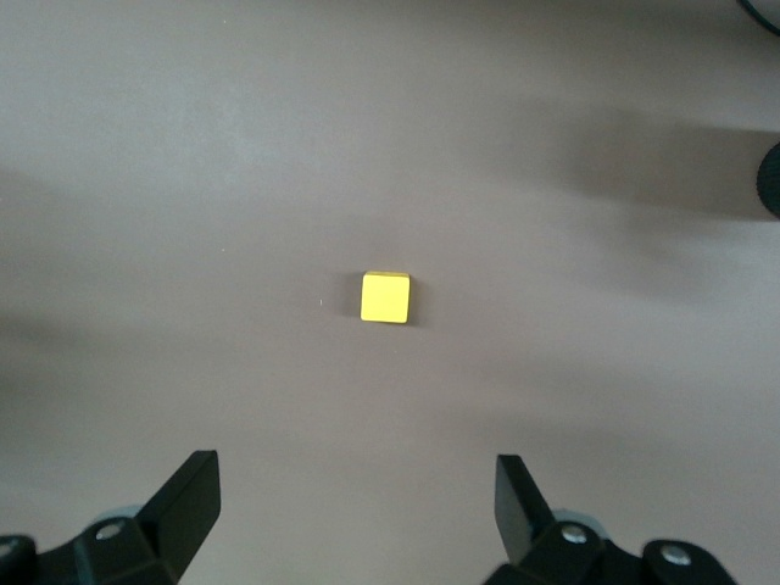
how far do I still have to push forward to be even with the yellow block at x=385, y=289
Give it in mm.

343 mm

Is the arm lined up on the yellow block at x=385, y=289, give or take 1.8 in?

yes

